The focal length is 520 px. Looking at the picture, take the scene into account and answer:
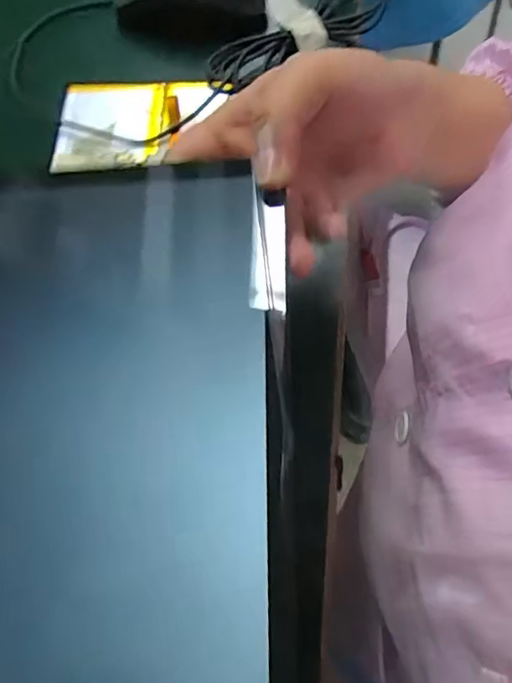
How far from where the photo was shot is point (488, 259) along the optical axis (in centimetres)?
21.8

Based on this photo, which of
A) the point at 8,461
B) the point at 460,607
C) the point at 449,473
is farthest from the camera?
the point at 8,461

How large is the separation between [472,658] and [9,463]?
0.293 meters

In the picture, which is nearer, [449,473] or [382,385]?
[449,473]

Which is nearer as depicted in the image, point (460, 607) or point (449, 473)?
point (460, 607)

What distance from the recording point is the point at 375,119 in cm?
22.9

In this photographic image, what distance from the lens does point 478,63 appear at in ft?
1.011

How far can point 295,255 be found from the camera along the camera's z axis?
0.203m

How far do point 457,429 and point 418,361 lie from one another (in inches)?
2.24

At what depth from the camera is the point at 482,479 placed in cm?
19.5

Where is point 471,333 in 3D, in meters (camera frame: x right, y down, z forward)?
(0.096, -0.003, 0.215)

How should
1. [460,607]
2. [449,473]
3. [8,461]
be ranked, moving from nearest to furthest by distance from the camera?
1. [460,607]
2. [449,473]
3. [8,461]

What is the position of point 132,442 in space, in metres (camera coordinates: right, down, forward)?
(-0.078, 0.069, 0.369)

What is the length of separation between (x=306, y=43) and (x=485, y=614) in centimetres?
37.1

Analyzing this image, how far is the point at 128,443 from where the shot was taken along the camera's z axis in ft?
1.209

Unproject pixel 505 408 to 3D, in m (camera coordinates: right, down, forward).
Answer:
(0.101, 0.027, 0.194)

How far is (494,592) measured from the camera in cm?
17.7

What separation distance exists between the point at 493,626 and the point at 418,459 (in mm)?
89

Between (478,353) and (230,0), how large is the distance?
0.322 meters

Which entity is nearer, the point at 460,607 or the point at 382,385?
the point at 460,607

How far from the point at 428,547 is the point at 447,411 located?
59mm

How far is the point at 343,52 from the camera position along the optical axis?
21.9 centimetres

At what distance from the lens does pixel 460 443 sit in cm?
21.1
